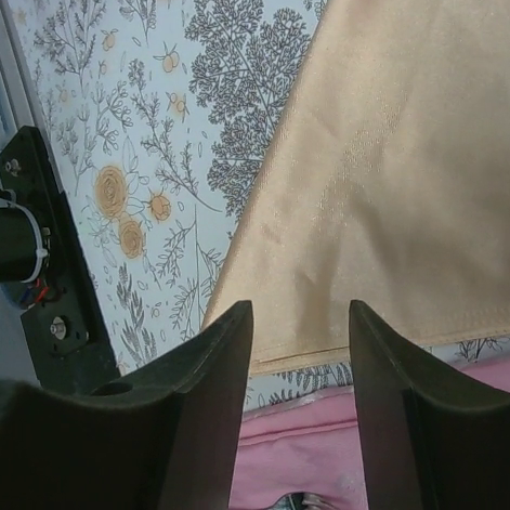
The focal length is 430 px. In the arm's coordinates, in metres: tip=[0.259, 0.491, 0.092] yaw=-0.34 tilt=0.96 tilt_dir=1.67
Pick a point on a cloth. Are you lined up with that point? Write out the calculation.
Cloth: at (453, 180)
Going straight down, the gripper lands at: (375, 289)
Gap right in the image ≈ 0.038 m
Gap up in the image ≈ 0.049 m
Image right, in the arm's axes = (cos(yaw), sin(yaw)) = (cos(-0.34), sin(-0.34)) = (0.943, -0.333)
Image up, in the arm's axes = (-sin(yaw), cos(yaw)) = (0.333, 0.943)
Move = gap right × image right + gap up × image up = 0.038 × (0.943, -0.333) + 0.049 × (0.333, 0.943) = (0.052, 0.034) m
Goal = tip + move = (0.259, 0.491) + (0.052, 0.034) = (0.311, 0.525) m
Length of the move = √(0.052² + 0.034²) = 0.062 m
Lined up (within 0.02 m)? 0.062 ≥ 0.02, so no
